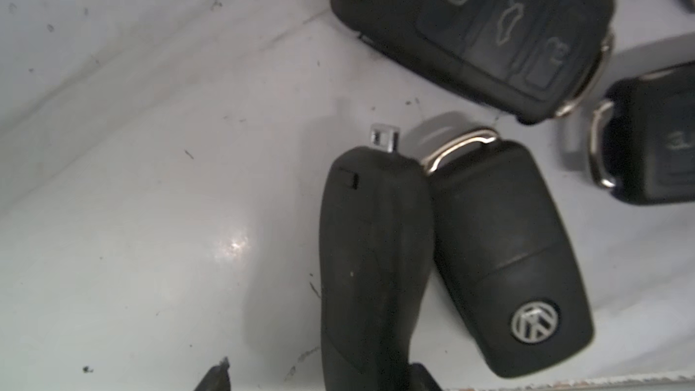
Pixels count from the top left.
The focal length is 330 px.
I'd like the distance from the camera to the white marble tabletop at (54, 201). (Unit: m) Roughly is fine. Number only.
0.10
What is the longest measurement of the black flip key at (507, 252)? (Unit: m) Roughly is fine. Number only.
0.06
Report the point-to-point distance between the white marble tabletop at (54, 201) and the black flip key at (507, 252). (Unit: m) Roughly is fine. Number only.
0.13
